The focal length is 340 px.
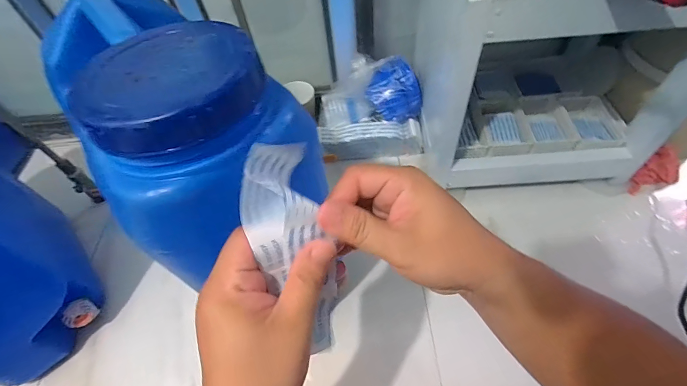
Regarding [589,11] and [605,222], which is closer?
[589,11]

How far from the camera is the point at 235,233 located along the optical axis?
0.220m

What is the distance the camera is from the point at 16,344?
47.1 centimetres

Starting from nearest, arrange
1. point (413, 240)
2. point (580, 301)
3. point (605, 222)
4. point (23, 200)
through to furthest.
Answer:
point (413, 240), point (580, 301), point (23, 200), point (605, 222)

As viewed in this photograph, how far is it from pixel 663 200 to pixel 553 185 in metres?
0.225

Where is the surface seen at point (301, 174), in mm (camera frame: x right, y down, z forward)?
(-33, -15, 270)

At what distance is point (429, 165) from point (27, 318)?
2.151 ft

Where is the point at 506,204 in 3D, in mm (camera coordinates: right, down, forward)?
(302, 21, 624)

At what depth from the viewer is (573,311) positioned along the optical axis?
0.249m

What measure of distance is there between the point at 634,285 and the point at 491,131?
0.334 meters

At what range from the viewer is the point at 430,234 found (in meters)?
0.220

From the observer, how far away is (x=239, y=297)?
206mm

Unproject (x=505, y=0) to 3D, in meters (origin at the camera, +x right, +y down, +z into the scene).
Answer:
(0.176, -0.209, 0.367)

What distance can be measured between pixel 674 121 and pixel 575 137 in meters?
0.124

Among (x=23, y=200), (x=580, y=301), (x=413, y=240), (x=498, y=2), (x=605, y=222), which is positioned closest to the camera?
(x=413, y=240)

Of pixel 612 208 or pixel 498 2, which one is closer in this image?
pixel 498 2

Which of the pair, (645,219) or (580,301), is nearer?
(580,301)

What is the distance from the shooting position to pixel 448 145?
0.553 metres

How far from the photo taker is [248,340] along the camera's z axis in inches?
7.87

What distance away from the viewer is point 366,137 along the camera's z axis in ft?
2.156

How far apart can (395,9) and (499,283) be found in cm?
63.3

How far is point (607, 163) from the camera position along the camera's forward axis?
1.976ft

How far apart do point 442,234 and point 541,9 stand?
0.326 meters
